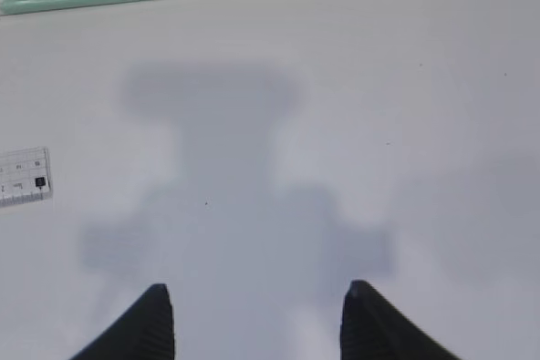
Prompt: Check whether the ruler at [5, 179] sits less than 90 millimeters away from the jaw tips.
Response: No.

